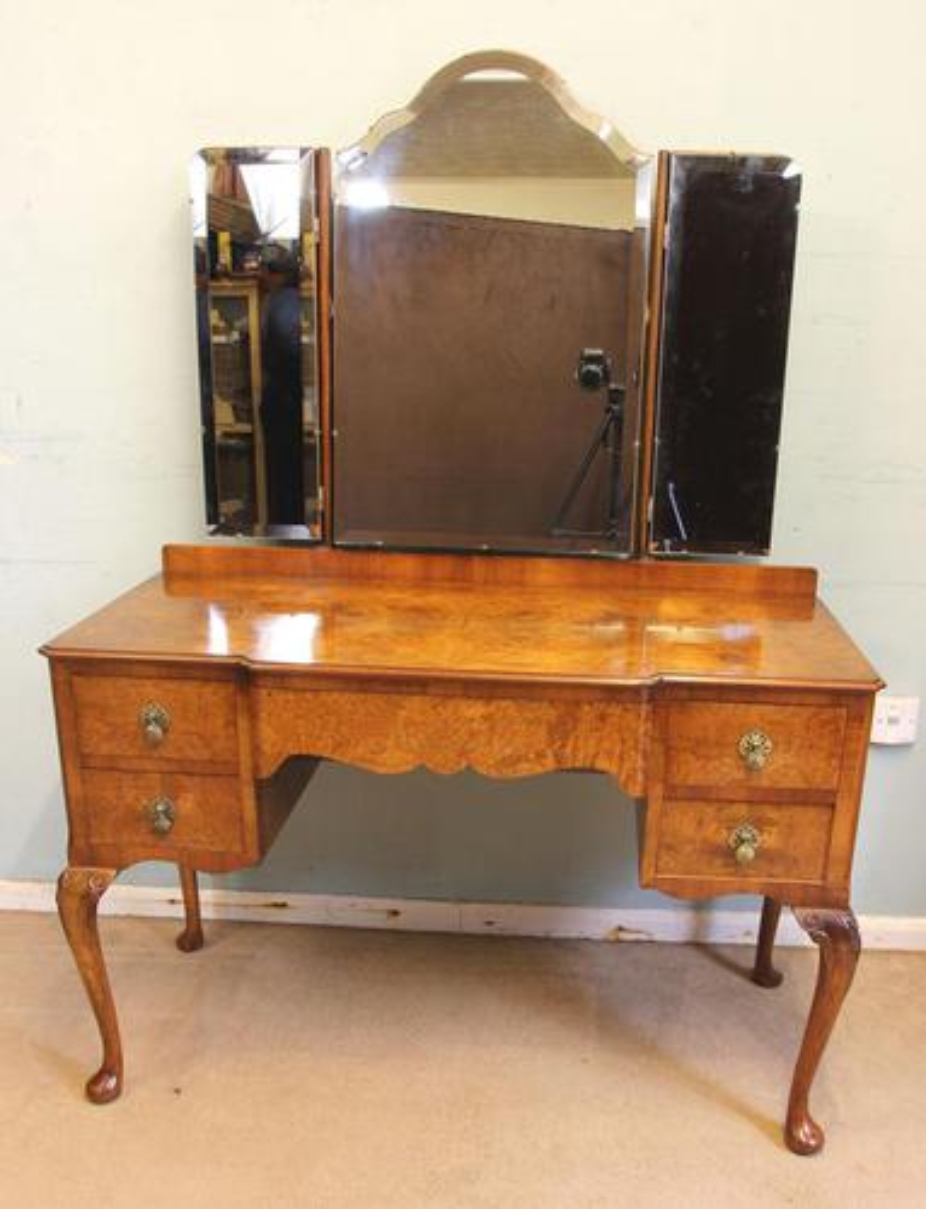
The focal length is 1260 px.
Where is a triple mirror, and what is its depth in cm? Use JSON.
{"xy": [494, 332], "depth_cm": 202.4}
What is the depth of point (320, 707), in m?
1.73
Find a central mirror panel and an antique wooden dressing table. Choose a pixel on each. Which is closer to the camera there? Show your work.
Central mirror panel: pixel (492, 317), depth ~ 201.9 cm
Antique wooden dressing table: pixel (479, 644), depth ~ 176.9 cm
Depths: 176.9 < 201.9
Closer: antique wooden dressing table
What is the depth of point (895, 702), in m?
2.18
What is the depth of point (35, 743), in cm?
230.3
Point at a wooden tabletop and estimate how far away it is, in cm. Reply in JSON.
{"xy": [479, 620], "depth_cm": 187.7}
